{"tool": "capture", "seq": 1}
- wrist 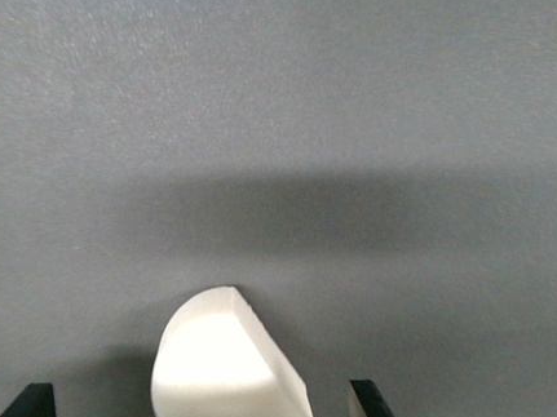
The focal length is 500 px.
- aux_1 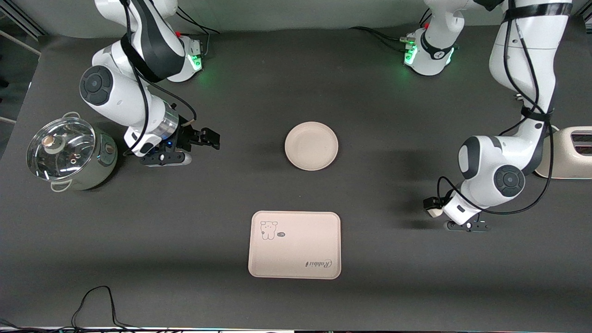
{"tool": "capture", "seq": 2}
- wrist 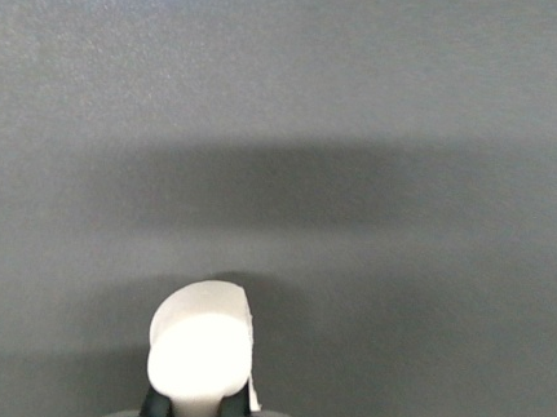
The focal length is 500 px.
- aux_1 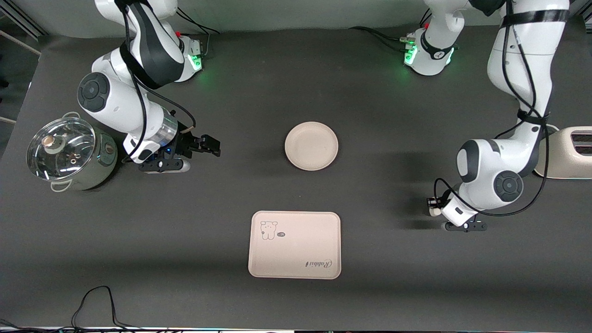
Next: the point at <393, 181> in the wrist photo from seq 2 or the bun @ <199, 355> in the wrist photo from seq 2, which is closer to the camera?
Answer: The bun @ <199, 355> in the wrist photo from seq 2 is closest.
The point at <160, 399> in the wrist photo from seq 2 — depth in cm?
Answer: Estimated at 13.3 centimeters.
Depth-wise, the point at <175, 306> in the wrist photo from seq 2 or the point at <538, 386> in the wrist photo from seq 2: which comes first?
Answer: The point at <175, 306> in the wrist photo from seq 2, it seems.
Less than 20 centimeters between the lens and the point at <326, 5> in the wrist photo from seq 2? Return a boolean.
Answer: true
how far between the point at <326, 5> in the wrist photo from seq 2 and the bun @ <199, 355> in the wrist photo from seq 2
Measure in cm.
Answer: Around 11.2 centimeters, point to point.
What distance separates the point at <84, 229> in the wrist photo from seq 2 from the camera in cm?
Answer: Roughly 16.1 centimeters from the viewpoint.
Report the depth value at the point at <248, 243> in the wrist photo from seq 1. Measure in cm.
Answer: The point at <248, 243> in the wrist photo from seq 1 sits about 17.7 centimeters away.
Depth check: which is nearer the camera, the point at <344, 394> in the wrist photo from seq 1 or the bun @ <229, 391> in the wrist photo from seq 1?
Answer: I'd say the bun @ <229, 391> in the wrist photo from seq 1.
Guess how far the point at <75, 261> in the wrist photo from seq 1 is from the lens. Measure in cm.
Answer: The camera is 17.1 centimeters from the point at <75, 261> in the wrist photo from seq 1.
